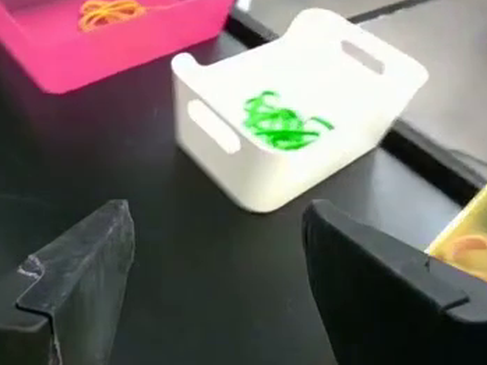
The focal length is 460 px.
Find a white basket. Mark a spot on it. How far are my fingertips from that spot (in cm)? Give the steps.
Where the fingertips would meet: pixel (226, 223), depth ≈ 10.9 cm
White basket: pixel (306, 66), depth ≈ 47.4 cm
Ahead = object depth - fingertip depth = 47.4 - 10.9 = 36.5 cm
Right of the fingertips ≈ 11.9 cm
Down from the fingertips ≈ -10.3 cm
Straight-line distance = sqrt(ahead^2 + right^2 + down^2) = sqrt(36.5^2 + 11.9^2 + (-10.3)^2) = 39.7 cm
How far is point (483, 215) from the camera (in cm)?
35.7
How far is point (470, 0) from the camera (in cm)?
268.2
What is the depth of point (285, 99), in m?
0.47
